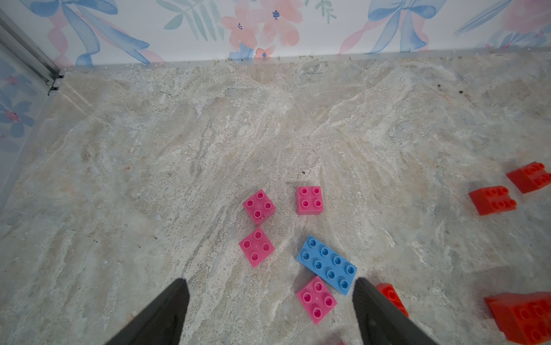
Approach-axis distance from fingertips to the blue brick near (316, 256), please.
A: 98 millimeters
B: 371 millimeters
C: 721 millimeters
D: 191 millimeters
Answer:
A
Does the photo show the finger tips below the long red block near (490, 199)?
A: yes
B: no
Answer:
A
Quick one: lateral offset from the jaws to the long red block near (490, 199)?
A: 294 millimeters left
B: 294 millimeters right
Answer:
B
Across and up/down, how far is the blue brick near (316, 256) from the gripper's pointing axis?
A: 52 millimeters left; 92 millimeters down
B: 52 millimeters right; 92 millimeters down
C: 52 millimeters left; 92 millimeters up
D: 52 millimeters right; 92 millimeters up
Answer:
B
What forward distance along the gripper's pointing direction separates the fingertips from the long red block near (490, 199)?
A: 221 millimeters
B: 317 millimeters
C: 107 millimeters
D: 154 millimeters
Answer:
D
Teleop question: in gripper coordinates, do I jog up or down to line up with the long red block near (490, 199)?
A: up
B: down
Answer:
B
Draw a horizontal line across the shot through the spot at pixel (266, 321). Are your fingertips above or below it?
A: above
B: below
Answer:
A
